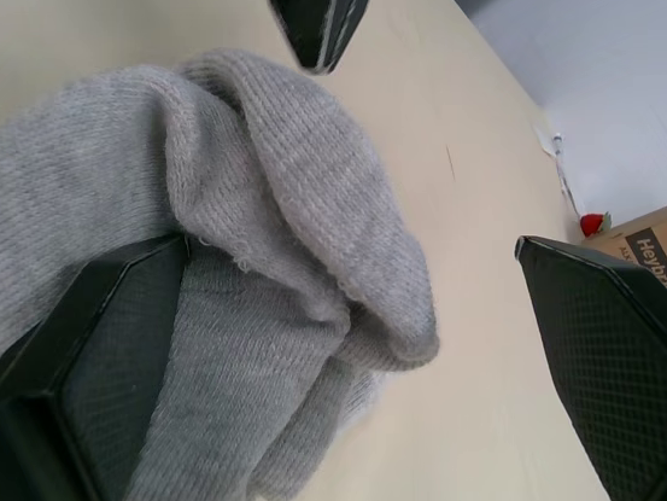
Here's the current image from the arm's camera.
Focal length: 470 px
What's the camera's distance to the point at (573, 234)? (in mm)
Approx. 548 mm.
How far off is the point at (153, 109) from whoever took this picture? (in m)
Approx. 0.082 m.
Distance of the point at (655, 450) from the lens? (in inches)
Approx. 2.4 in.
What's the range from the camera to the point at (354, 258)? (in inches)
Approx. 3.4 in.
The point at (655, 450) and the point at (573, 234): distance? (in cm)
Approx. 54.4 cm.
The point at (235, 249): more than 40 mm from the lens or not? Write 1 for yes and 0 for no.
1
